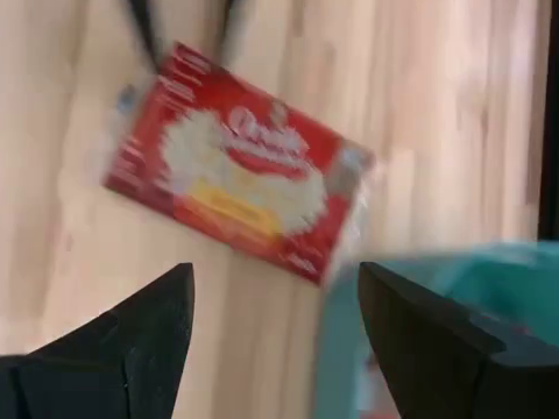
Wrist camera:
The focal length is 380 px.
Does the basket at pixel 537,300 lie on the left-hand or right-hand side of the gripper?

Right

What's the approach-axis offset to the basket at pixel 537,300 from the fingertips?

Approximately 0.129 m

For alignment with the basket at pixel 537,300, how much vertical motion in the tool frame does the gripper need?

0.096 m down

